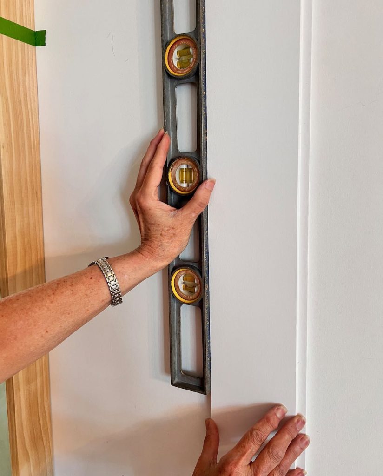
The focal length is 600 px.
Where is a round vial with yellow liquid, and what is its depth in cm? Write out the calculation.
Position in the image: (181, 56)
Edge pixels: (177, 77), (185, 35)
Apparent size = sqrt((185 - 177)^2 + (77 - 35)^2) = 43 px
Real size ≈ 5.9 cm
Depth = focal length * real size / apparent size = 600 * 5.9 / 43 = 82.3 cm
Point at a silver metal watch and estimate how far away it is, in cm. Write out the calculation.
Position in the image: (109, 279)
Edge pixels: (100, 258), (120, 303)
Apparent size = sqrt((120 - 100)^2 + (303 - 258)^2) = 49 px
Real size ≈ 6.4 cm
Depth = focal length * real size / apparent size = 600 * 6.4 / 49 = 78.4 cm
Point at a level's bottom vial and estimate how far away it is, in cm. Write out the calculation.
Position in the image: (186, 285)
Edge pixels: (180, 269), (193, 302)
Apparent size = sqrt((193 - 180)^2 + (302 - 269)^2) = 35 px
Real size ≈ 5.1 cm
Depth = focal length * real size / apparent size = 600 * 5.1 / 35 = 87.4 cm
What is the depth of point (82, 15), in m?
0.90
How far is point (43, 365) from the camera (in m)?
1.01
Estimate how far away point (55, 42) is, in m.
0.93
